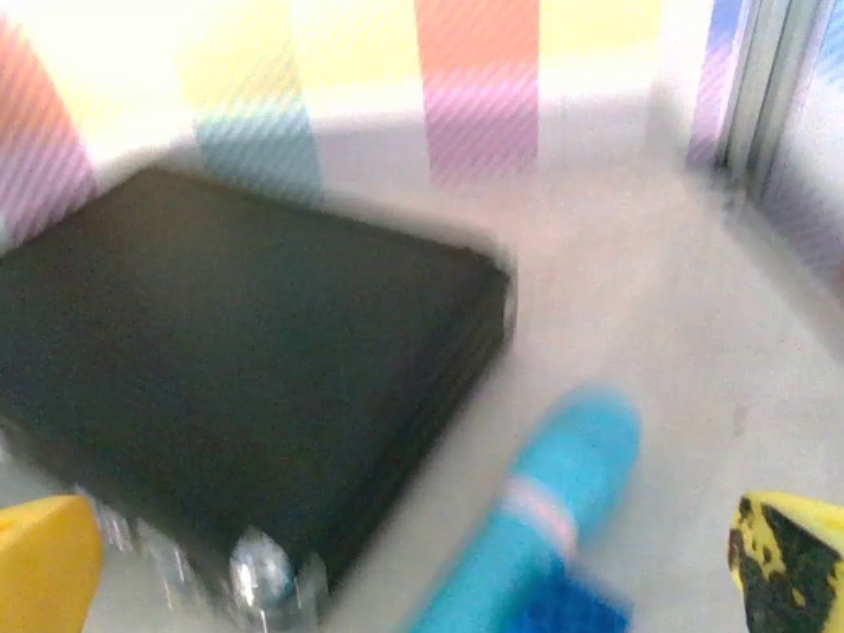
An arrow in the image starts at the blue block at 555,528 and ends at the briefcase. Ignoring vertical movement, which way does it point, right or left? left
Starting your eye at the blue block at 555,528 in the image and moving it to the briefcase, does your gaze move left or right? left
